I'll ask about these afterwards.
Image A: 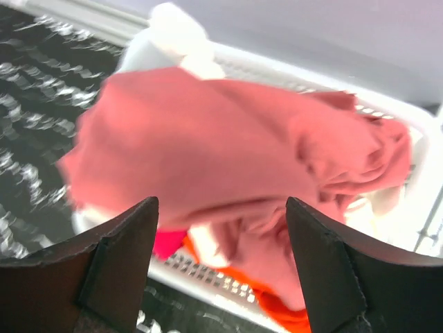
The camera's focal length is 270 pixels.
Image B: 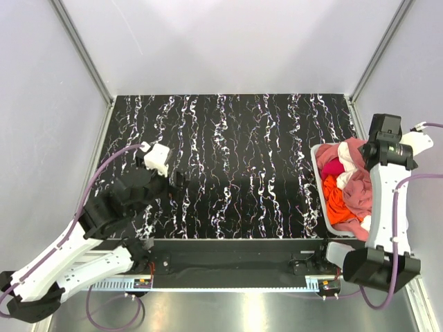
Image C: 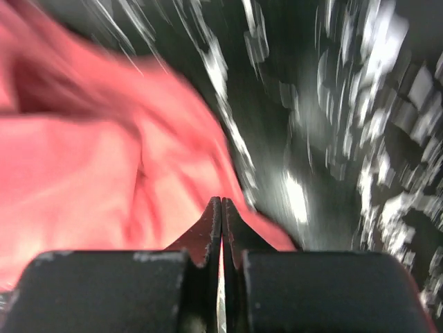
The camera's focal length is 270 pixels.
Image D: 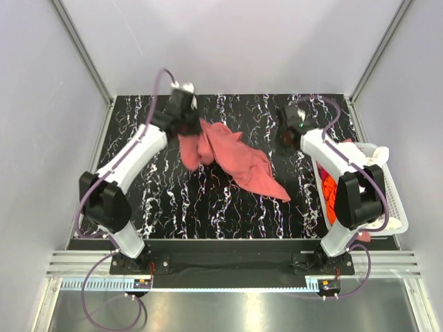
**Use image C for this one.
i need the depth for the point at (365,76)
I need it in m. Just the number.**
0.212

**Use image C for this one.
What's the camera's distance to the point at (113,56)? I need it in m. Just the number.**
0.238

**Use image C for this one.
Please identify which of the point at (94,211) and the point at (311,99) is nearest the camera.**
point at (311,99)

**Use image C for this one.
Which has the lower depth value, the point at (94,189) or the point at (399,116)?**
point at (399,116)

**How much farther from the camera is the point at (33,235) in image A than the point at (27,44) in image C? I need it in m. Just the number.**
0.213

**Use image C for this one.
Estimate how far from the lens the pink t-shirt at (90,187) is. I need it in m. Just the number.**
0.251

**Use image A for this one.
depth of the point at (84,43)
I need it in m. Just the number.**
0.430

